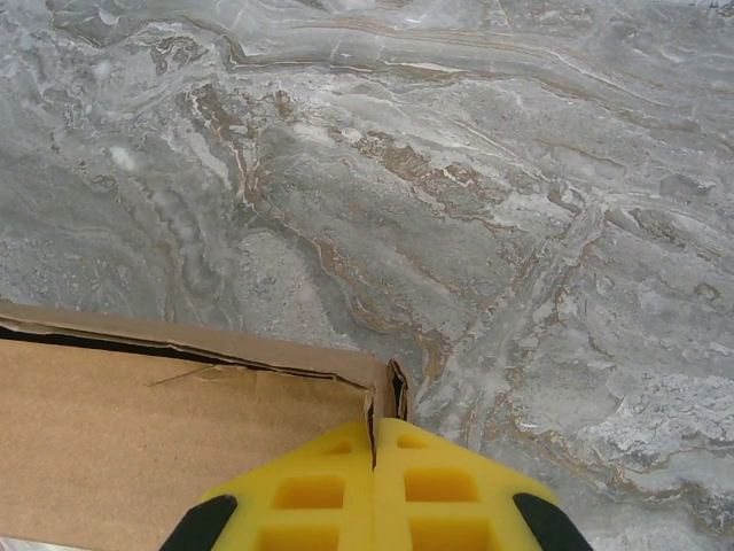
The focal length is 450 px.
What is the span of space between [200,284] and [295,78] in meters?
0.196

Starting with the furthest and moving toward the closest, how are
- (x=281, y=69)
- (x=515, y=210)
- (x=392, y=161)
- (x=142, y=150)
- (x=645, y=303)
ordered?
(x=281, y=69), (x=142, y=150), (x=392, y=161), (x=515, y=210), (x=645, y=303)

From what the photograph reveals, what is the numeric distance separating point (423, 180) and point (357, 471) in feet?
0.924

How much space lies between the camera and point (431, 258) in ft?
1.000

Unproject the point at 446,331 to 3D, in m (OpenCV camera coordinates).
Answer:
(0.050, 0.035, 0.285)

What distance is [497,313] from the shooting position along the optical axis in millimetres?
286

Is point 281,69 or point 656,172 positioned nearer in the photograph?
point 656,172

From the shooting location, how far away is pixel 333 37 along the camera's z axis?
0.398 metres

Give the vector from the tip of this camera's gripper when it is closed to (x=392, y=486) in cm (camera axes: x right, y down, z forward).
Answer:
(0.3, -0.4, -2.7)

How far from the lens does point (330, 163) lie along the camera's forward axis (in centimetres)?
34.3

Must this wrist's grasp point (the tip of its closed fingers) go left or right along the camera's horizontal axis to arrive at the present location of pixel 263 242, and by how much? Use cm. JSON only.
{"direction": "left", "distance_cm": 7.6}

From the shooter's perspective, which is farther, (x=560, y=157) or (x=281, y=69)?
(x=281, y=69)

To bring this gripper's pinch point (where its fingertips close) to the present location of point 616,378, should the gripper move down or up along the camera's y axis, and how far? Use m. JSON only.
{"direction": "down", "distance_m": 0.025}

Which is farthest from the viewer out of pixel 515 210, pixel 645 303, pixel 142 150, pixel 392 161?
pixel 142 150

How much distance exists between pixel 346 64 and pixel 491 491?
1.263 feet

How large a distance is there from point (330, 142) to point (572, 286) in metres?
0.206

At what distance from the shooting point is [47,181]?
35.9cm

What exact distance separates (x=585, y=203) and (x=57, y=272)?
1.255ft

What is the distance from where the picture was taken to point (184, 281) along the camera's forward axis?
1.028ft

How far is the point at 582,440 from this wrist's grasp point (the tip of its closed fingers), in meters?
0.208

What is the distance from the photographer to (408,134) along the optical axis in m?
0.348

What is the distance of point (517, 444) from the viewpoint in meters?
0.255

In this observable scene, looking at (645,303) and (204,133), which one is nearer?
(645,303)

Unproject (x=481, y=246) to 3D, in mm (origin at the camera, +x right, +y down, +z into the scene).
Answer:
(77, -20, 306)

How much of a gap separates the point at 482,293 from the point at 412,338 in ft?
0.180

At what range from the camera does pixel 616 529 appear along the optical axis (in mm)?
235

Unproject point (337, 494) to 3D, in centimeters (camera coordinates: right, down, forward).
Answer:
(-0.5, 3.5, 7.2)
